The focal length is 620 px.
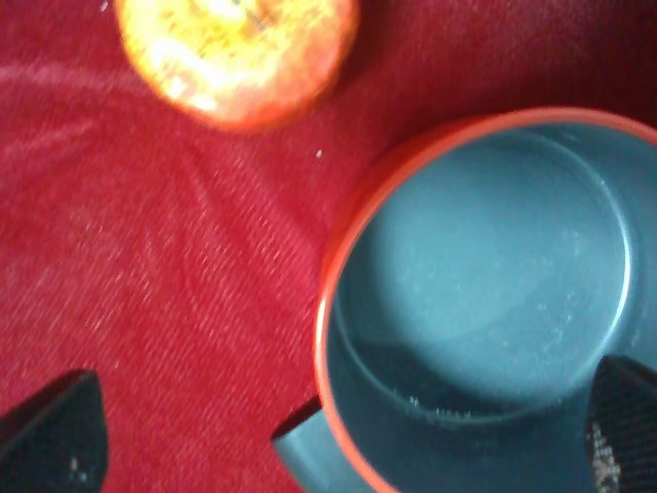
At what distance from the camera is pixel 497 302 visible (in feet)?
0.894

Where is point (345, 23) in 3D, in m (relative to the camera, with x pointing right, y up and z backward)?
(0.005, 0.062, -0.178)

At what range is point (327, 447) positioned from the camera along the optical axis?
0.218m

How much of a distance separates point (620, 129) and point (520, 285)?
94mm

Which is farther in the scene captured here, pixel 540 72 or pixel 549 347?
pixel 549 347

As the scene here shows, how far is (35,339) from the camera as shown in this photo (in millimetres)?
269

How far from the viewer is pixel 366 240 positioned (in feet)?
0.859

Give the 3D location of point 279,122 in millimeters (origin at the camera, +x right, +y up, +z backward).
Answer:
(-15, 37, -193)

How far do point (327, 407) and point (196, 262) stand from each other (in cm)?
9.2

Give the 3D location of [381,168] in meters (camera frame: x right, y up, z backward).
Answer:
(0.020, 0.028, -0.230)

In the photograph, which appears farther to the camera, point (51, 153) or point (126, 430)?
point (126, 430)

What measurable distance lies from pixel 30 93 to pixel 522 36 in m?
0.192

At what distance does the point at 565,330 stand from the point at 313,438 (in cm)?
12.8

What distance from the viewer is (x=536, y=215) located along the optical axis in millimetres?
264

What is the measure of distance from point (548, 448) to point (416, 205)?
11.4 cm

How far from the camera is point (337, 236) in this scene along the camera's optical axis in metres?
0.219

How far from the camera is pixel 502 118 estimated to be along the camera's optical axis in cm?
19.0

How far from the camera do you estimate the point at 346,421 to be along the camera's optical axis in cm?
21.5

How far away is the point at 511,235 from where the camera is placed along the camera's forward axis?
10.47 inches

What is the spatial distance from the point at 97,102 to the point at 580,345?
0.747ft

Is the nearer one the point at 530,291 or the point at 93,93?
the point at 93,93
